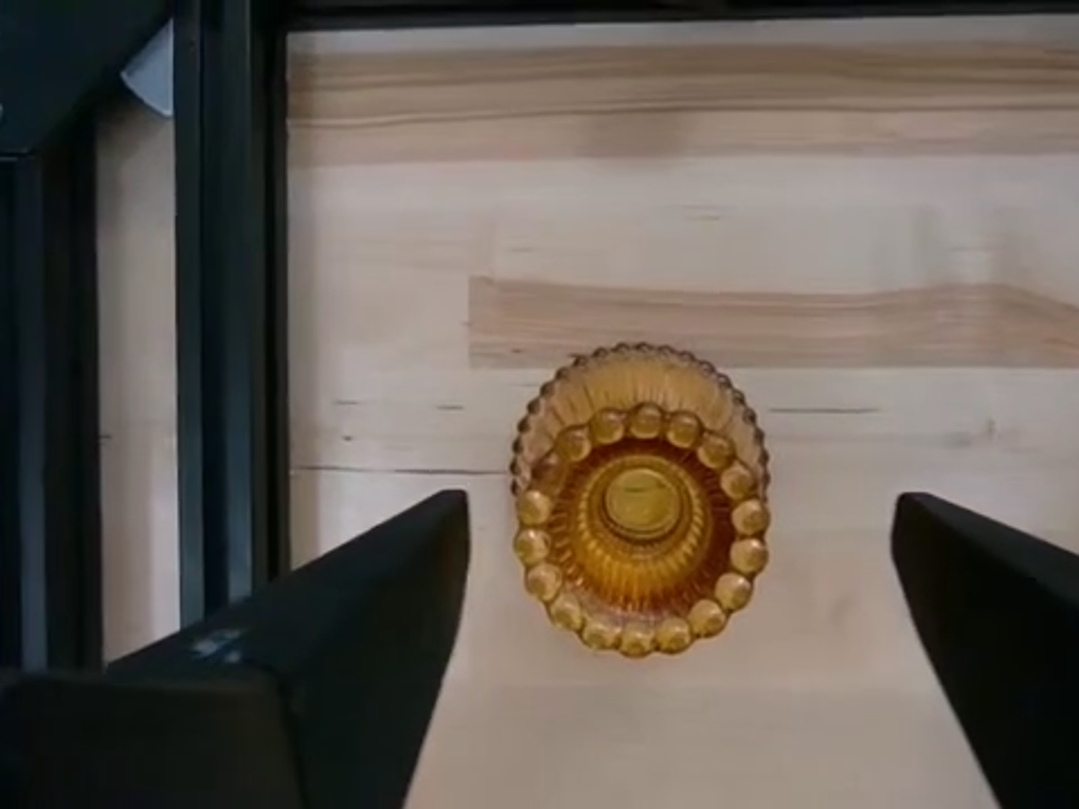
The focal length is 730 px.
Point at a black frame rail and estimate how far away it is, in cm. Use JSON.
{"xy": [39, 52], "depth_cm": 17.8}
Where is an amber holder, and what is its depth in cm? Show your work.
Location: (639, 450)
Edge pixels: (516, 504), (766, 497)
Size in the image = sqrt((766 - 516)**2 + (504 - 497)**2) = 250 px
Actual size ~ 3.7 cm
Distance from the camera = focal length * actual size / size in the image = 730 * 3.7 / 250 = 10.8 cm
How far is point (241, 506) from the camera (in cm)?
18.4
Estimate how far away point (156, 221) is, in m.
0.201
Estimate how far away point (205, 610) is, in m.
0.184
